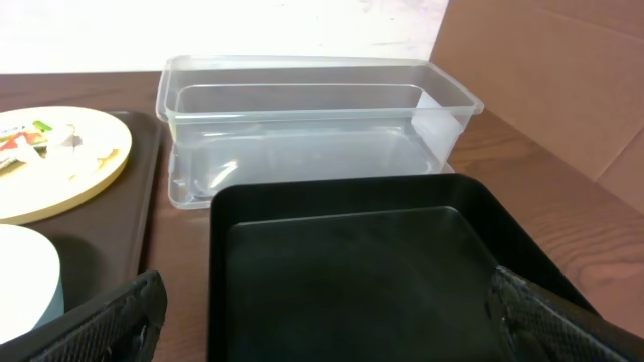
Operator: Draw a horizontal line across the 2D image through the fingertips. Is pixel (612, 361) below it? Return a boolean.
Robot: True
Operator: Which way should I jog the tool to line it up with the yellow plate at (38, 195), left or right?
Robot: left
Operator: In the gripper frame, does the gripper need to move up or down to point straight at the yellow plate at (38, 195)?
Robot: Down
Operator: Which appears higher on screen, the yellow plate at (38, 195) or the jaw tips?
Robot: The yellow plate at (38, 195)
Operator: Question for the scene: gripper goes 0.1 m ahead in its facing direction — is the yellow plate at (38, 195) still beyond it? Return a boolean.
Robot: True
